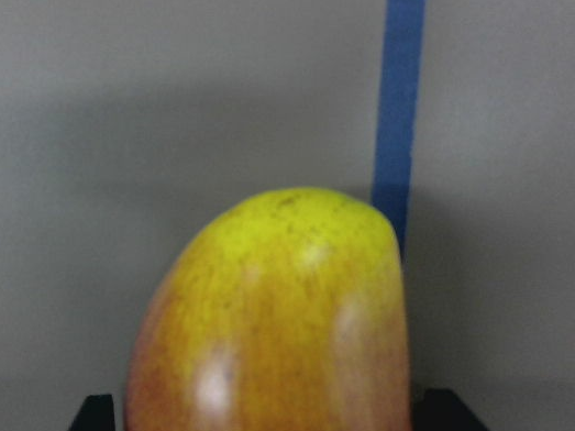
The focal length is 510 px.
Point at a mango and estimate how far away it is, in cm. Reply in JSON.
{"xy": [273, 340], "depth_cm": 10.7}
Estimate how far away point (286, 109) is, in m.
0.139
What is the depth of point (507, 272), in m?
0.142
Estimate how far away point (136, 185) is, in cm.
14.4
